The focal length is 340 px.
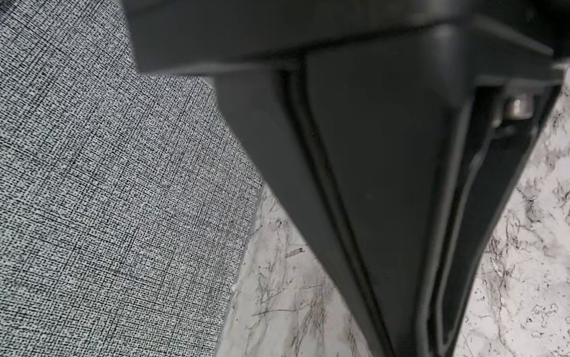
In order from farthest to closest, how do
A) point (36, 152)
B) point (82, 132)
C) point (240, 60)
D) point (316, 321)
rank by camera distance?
point (82, 132) → point (36, 152) → point (316, 321) → point (240, 60)

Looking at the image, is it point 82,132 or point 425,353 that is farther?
point 82,132

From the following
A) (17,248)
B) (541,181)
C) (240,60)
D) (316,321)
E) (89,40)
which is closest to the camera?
(240,60)

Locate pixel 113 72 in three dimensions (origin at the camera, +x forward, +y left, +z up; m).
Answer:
(0.713, 0.273, 0.161)

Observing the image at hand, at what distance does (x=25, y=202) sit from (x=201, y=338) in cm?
32.1

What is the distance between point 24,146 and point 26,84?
0.086 m

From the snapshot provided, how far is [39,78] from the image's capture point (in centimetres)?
64.1

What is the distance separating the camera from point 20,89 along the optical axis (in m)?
0.623

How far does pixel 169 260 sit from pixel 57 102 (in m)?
0.276

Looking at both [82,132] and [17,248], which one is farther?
[82,132]

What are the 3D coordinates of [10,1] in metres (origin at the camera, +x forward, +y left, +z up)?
(0.645, 0.365, 0.225)

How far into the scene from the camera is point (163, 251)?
0.682m

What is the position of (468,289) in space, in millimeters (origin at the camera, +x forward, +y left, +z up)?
(78, -47, -27)

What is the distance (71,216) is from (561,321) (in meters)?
0.671

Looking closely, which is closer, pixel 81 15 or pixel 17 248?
pixel 17 248

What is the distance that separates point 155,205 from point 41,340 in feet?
0.779

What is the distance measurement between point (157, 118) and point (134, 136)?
2.26 inches

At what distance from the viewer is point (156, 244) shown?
67.6 cm

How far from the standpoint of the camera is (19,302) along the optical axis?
0.553 meters

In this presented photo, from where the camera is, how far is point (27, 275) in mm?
565

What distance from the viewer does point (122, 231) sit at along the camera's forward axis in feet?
2.138

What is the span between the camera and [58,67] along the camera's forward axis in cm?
66.1

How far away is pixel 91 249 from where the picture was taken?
2.032 feet
